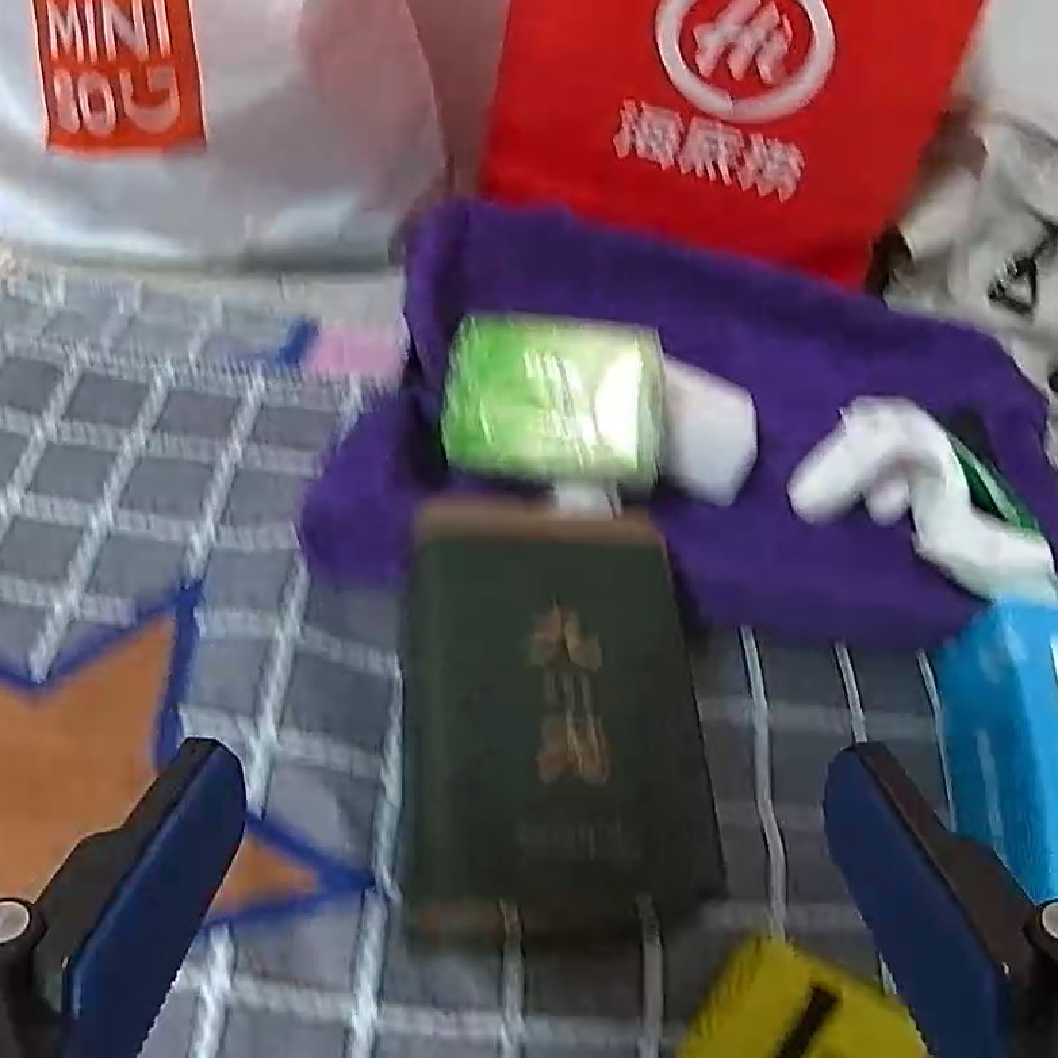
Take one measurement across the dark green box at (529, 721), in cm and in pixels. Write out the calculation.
Real size ≈ 8.0 cm
Edge pixels: (402, 721), (701, 721)
Size in pixels = 701 − 402 = 299 px
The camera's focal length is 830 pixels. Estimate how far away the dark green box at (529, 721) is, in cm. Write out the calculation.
Distance = focal length × real size ÷ size in pixels = 830 × 8.0 ÷ 299 = 22.2 cm
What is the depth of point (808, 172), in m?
0.39
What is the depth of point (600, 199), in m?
0.42
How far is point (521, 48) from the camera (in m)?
0.36
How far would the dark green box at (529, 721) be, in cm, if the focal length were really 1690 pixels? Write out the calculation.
Distance = focal length × real size ÷ size in pixels = 1690 × 8.0 ÷ 299 = 45.2 cm
